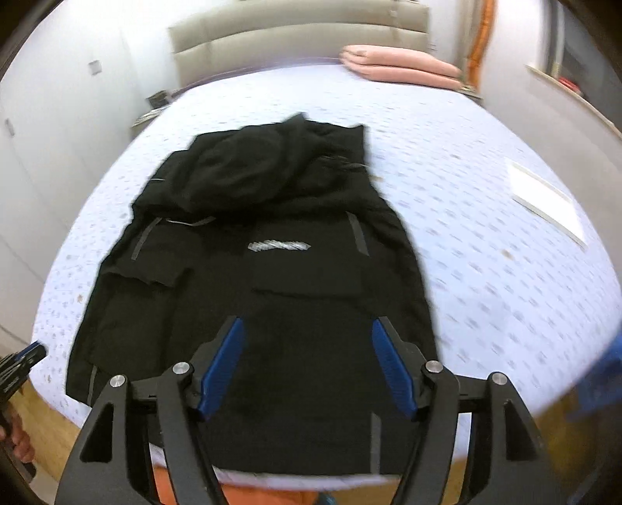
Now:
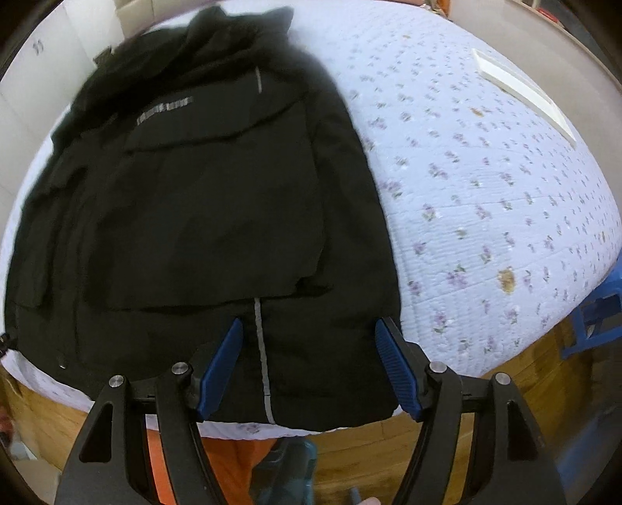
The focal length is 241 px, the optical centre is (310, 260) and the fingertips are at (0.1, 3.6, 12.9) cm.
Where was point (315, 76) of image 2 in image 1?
[398, 235]
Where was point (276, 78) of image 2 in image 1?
[371, 233]
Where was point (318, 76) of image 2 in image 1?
[400, 234]
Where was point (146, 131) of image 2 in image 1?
[268, 269]
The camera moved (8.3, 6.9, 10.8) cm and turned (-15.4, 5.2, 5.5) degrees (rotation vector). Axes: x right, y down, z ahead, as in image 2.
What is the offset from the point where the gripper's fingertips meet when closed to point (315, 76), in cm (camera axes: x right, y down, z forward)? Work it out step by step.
Same point in image 1: (398, 235)
Lens distortion: too large to triangulate
Depth by eye ≈ 18.4 cm
Right of the camera ≈ 0.6 cm
Down from the camera ≈ -18.0 cm
Offset = (right, down, depth) − fingertips = (0.6, -18.0, 18.4) − (0.1, 3.6, 12.9) = (0.5, -21.6, 5.5) cm
Between the fingers? no
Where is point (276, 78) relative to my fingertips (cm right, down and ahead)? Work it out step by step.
Same point in image 1: (371, 233)
Lens distortion: too large to triangulate
Depth by eye ≈ 20.1 cm
Right of the camera ≈ -3.6 cm
Down from the camera ≈ -19.4 cm
Offset = (right, down, depth) − fingertips = (-3.6, -19.4, 20.1) − (0.1, 3.6, 12.9) = (-3.7, -23.0, 7.2) cm
Between the fingers? no
